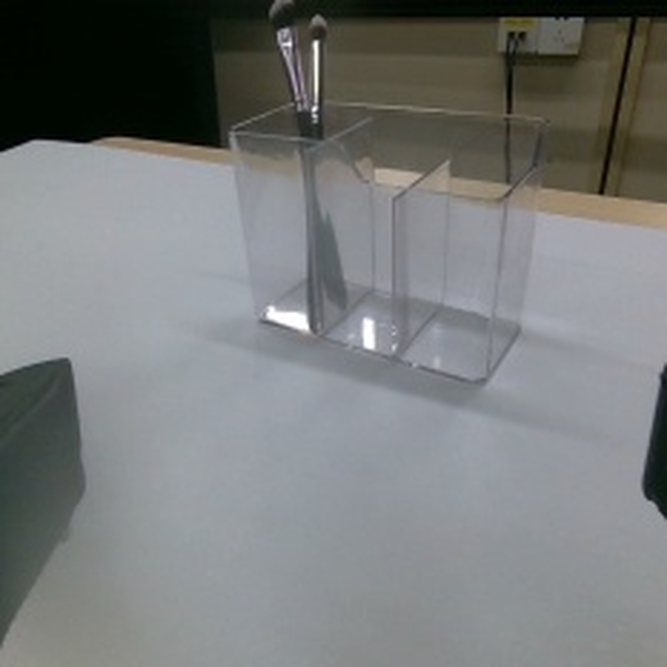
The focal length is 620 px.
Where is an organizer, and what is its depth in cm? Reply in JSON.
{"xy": [387, 207], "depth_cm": 25.0}
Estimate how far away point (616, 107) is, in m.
1.325
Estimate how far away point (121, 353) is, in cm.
31.4
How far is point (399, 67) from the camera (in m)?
1.502
